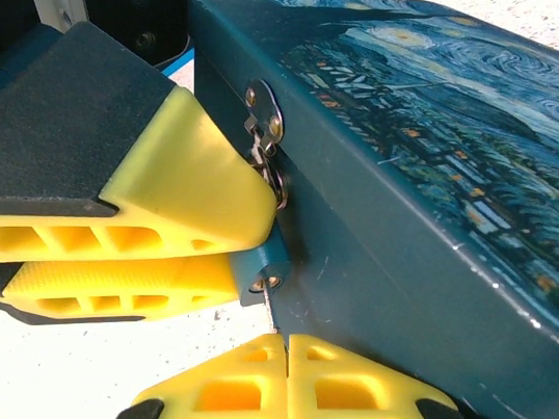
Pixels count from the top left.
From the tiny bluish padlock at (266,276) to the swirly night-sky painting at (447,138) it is 5.1 cm.
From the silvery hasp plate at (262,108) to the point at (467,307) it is 6.5 cm.
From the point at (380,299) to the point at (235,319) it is 17.4 cm.
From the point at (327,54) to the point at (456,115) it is 3.9 cm.
